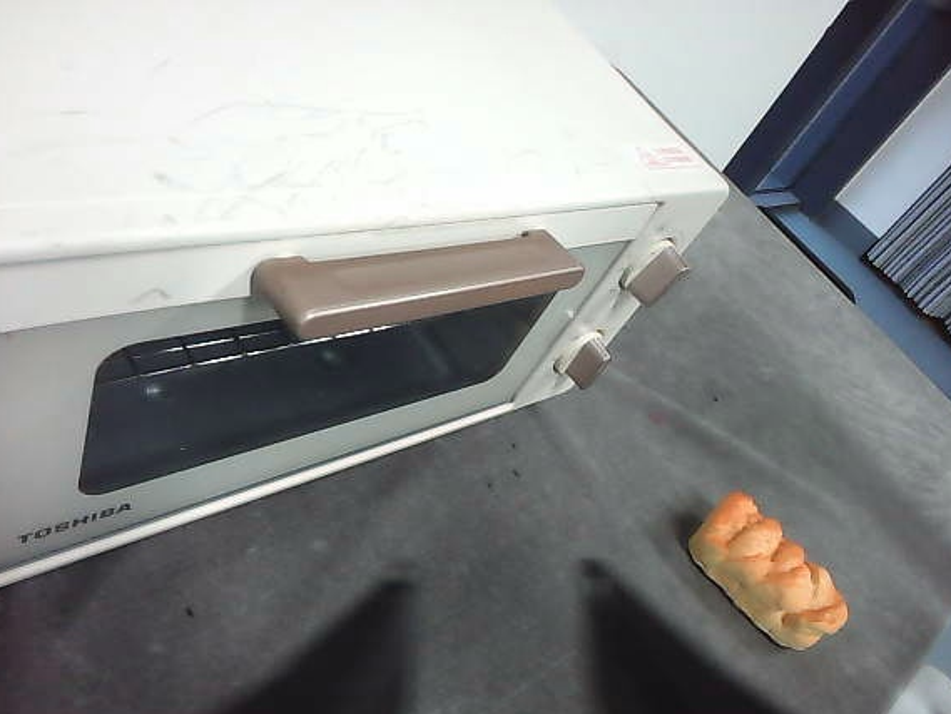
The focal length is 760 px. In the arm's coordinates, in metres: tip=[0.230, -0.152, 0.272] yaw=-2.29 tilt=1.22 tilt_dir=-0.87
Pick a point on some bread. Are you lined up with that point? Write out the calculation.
Bread: at (771, 567)
Where the gripper would land if lowered straight down: below the image
Gap right in the image ≈ 0.273 m
Gap up in the image ≈ 0.216 m
Image right, in the arm's axes = (cos(yaw), sin(yaw)) = (cos(-2.29), sin(-2.29)) = (-0.659, -0.752)
Image up, in the arm's axes = (-sin(yaw), cos(yaw)) = (0.752, -0.659)
Move = gap right * image right + gap up * image up = 0.273 * (-0.659, -0.752) + 0.216 * (0.752, -0.659) = (-0.017, -0.348) m
Goal = tip + move = (0.230, -0.152) + (-0.017, -0.348) = (0.213, -0.500) m
Distance to move = sqrt((-0.017)^2 + (-0.348)^2) = 0.348 m
Lined up (within 0.02 m)? 0.348 >= 0.02, so no
